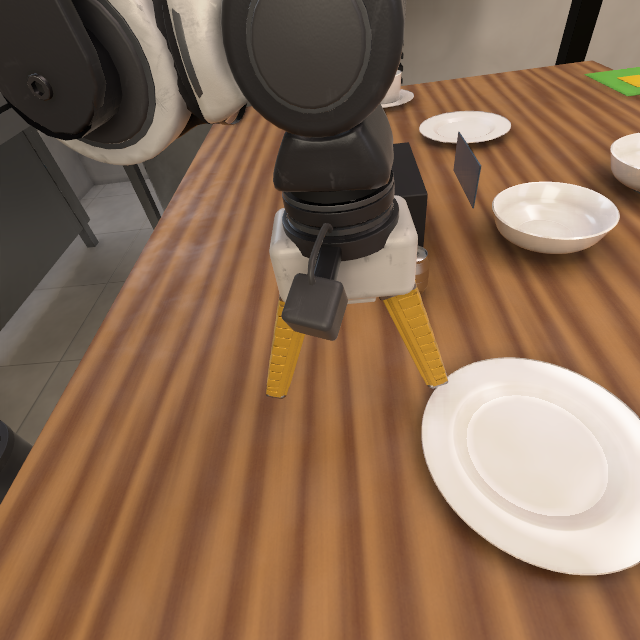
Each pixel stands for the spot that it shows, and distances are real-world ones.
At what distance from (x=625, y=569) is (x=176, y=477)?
34.3 cm

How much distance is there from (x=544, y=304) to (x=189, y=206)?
60.2 centimetres

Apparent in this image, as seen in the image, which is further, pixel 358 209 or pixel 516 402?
pixel 516 402

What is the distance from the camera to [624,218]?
0.532 meters

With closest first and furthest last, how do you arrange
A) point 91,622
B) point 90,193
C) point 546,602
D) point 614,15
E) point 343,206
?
point 343,206 < point 546,602 < point 91,622 < point 614,15 < point 90,193

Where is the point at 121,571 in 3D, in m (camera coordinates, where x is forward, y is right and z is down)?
(0.293, -0.151, 0.191)

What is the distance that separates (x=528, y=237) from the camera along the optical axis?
46.4 centimetres

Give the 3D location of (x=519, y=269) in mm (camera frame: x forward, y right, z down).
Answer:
(483, 250, -63)

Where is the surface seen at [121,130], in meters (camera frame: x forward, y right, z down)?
(0.177, -0.091, -0.087)

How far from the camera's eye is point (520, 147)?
727mm

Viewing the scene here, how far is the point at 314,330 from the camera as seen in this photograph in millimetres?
173

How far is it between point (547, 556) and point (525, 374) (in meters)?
0.153

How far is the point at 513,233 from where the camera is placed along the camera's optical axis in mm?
478

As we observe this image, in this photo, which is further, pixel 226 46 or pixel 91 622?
pixel 91 622

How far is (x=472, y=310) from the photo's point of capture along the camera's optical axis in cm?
44.3

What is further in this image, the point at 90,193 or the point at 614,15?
the point at 90,193

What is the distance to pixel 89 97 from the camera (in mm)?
147

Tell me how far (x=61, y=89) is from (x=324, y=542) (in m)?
0.310

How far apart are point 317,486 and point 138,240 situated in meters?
2.201

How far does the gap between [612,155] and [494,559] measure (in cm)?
58.9

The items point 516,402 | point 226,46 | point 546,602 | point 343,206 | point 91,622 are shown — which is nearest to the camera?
point 226,46

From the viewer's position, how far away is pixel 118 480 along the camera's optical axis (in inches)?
13.61

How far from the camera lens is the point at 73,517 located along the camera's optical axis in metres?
0.327
